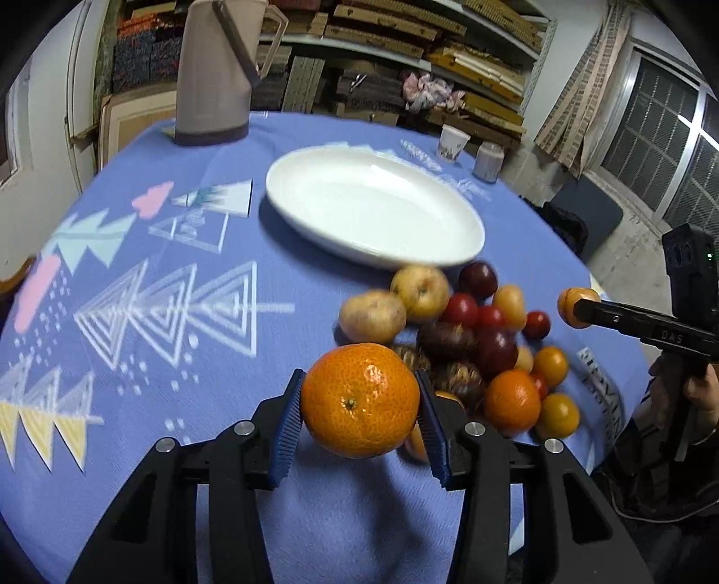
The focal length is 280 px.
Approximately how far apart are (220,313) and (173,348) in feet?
0.142

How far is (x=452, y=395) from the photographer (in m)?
0.162

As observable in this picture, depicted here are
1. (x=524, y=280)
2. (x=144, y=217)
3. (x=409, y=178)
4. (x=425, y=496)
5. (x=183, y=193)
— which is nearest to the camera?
(x=425, y=496)

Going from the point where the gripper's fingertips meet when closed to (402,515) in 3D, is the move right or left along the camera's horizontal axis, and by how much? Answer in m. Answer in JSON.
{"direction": "right", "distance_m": 0.023}

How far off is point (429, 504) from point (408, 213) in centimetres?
30.7

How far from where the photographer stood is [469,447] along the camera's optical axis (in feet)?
0.224

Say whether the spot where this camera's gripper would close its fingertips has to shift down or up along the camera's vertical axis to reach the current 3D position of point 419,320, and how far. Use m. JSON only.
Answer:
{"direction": "up", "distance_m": 0.024}

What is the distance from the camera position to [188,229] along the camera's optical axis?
8.97 inches

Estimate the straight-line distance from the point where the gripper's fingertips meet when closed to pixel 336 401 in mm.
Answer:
41

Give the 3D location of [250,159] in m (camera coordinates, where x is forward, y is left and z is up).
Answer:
(0.361, 0.171, 0.227)

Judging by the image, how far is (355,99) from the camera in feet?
3.801

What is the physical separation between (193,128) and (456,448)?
0.562 meters

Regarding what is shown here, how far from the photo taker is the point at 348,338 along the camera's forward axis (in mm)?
194

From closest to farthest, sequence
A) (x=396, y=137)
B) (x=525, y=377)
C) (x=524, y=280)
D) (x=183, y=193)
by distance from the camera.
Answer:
(x=525, y=377) → (x=183, y=193) → (x=524, y=280) → (x=396, y=137)

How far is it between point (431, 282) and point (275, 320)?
11.7cm

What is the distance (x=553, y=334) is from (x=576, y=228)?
1062mm

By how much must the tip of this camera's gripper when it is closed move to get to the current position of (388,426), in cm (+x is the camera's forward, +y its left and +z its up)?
(-4.2, -1.0, -0.7)

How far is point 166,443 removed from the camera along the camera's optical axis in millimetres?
62

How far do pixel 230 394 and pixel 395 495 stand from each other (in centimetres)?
11.2

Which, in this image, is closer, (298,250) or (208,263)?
(208,263)

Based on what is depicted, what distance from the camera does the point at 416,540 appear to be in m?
0.109

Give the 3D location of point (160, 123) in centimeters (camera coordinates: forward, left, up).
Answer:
(42.9, 49.1, 44.6)

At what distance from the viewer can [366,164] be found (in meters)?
0.371

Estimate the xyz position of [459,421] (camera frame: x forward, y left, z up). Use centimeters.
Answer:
(8.2, -3.3, -3.8)

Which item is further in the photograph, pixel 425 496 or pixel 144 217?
pixel 144 217

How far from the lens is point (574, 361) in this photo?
238mm

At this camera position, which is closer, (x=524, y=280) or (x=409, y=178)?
(x=524, y=280)
